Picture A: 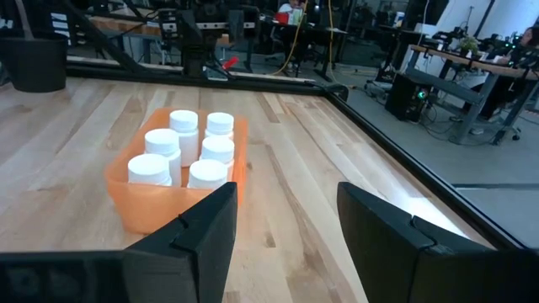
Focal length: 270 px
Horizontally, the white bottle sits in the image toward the left.
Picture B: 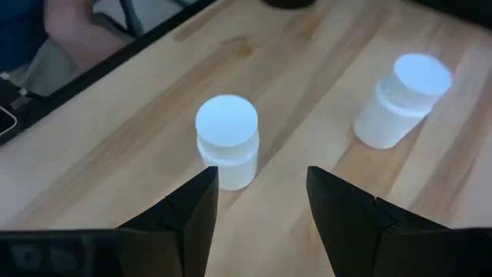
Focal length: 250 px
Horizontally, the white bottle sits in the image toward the right.
